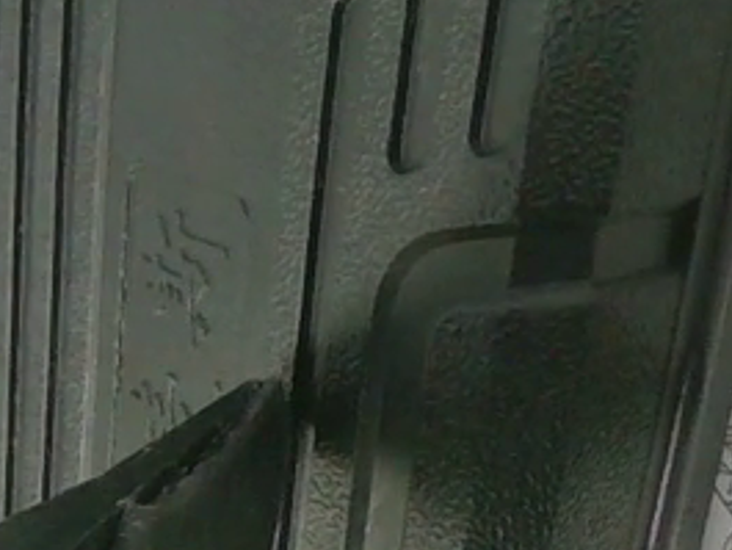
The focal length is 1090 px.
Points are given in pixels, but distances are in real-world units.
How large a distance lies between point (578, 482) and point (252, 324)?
51 mm

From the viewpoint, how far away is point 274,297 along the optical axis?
5.96 inches

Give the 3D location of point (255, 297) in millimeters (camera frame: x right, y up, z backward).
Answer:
(-15, -3, -155)

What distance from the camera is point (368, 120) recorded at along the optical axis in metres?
0.136

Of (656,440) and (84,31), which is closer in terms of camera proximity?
(656,440)

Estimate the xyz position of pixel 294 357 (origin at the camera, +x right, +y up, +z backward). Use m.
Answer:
(-0.009, -0.011, -0.150)

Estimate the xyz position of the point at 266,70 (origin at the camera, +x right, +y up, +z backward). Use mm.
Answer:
(-13, 27, -148)

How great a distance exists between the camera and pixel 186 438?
0.120m

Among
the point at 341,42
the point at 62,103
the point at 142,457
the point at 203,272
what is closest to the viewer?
the point at 142,457

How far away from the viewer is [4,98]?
19.4cm

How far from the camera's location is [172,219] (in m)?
0.167

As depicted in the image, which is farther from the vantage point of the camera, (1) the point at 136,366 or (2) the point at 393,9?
(1) the point at 136,366

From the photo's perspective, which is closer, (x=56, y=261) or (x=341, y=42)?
(x=341, y=42)

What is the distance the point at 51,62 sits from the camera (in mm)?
182

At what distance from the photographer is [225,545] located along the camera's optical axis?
117mm

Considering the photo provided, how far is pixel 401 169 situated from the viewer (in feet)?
0.437

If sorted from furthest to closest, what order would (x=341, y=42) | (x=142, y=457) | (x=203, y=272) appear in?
1. (x=203, y=272)
2. (x=341, y=42)
3. (x=142, y=457)

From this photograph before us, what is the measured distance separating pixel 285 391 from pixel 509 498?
3.4 cm

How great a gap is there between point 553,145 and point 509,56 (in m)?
0.011

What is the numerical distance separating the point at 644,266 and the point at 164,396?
81mm

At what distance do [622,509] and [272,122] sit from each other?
0.071 m

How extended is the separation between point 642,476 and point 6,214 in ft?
0.394

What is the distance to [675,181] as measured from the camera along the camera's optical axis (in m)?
0.130
